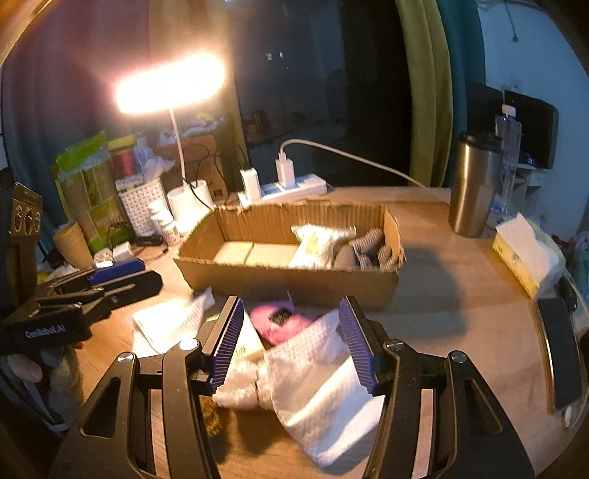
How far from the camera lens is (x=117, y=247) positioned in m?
0.377

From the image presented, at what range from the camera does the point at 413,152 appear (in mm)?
766

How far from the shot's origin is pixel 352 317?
97mm

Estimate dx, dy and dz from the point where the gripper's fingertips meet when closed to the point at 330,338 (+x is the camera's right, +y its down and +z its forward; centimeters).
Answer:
(3.4, 5.2, 6.2)

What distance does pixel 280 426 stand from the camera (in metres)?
0.144

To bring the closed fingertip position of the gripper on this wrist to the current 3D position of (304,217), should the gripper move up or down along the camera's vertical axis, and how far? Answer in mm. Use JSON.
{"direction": "up", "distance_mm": 70}

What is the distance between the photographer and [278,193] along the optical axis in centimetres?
46.3

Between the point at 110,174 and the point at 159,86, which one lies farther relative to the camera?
the point at 110,174

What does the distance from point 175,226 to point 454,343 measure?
468mm

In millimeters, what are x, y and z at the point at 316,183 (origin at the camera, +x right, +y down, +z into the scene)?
(56, -125, 486)

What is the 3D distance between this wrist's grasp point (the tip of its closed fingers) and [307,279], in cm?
8.5

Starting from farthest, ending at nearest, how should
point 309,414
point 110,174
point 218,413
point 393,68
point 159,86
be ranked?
1. point 393,68
2. point 110,174
3. point 159,86
4. point 218,413
5. point 309,414

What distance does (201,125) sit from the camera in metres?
0.476

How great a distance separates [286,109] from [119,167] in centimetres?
54.6

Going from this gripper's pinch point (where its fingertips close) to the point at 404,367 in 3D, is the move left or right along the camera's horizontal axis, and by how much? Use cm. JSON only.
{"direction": "right", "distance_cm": 3.7}

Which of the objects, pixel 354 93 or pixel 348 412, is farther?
pixel 354 93

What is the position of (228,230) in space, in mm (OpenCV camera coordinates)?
(-102, -16, 362)

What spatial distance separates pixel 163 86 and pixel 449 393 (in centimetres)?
38.8

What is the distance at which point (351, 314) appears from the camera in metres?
0.101

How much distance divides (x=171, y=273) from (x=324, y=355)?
0.905ft

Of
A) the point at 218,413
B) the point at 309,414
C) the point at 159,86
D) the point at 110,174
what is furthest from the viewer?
the point at 110,174

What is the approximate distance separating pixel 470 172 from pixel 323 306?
0.287 meters

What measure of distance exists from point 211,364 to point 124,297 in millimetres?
92

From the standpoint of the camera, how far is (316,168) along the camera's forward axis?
81.1 centimetres

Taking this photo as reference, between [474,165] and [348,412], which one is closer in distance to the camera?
[348,412]

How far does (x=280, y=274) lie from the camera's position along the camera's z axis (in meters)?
0.215

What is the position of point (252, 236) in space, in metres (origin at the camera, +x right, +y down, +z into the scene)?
(-0.061, -0.006, 0.356)
